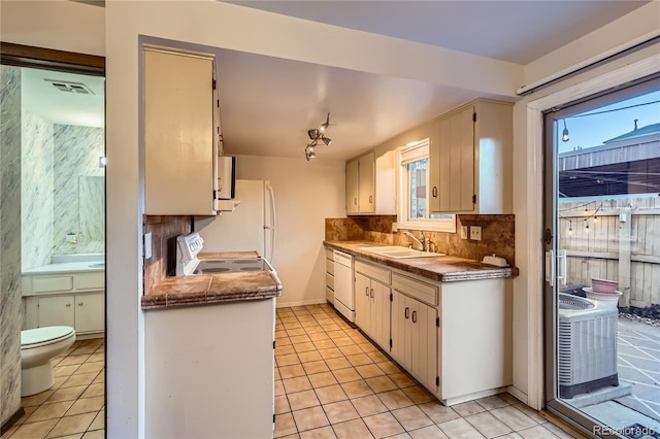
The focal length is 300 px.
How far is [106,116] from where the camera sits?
51.8 inches

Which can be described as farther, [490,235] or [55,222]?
[55,222]

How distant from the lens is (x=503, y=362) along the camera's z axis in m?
2.22

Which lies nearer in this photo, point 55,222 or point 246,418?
point 246,418

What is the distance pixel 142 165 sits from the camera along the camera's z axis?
143 centimetres

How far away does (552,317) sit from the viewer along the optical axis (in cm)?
204

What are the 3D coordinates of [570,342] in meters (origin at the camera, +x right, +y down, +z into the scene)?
(1.61, 0.82, 2.02)

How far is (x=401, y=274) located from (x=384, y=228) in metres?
1.62

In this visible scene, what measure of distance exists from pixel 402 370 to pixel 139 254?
2193mm

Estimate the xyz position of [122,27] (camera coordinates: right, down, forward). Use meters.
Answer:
(-0.93, -0.86, 1.35)

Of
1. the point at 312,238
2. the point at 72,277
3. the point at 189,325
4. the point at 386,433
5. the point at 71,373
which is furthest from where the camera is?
the point at 312,238

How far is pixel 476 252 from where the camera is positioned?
2529 mm

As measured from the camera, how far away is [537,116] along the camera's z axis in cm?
208

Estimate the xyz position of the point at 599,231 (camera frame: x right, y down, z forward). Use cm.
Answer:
(165, 7, 185)

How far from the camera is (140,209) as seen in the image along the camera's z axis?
1395 millimetres

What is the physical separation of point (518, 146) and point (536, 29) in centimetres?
76

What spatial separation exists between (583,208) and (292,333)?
9.23ft

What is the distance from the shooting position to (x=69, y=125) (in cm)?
282

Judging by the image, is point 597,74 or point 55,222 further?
point 55,222

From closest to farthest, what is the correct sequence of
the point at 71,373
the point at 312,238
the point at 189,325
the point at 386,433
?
the point at 189,325
the point at 386,433
the point at 71,373
the point at 312,238

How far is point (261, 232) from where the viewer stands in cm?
373

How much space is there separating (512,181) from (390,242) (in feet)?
5.89

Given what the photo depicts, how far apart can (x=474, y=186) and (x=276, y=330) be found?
2.55 m
